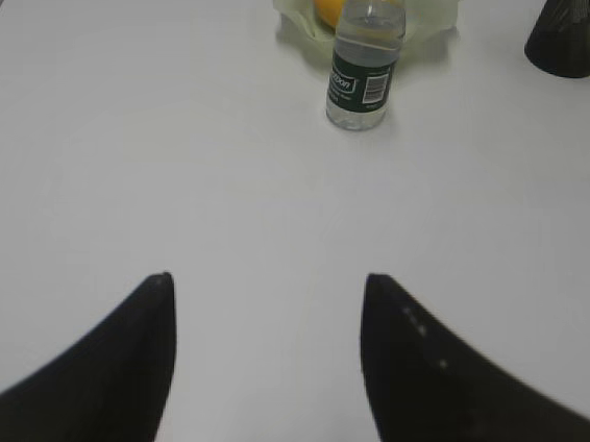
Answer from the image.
Only counting the approach direction, the bottle is forward of the fingertip plane by three hundred thirty-seven millimetres.
The left/right gap between the gripper fingers and the bottle measures eighty-nine millimetres to the right.
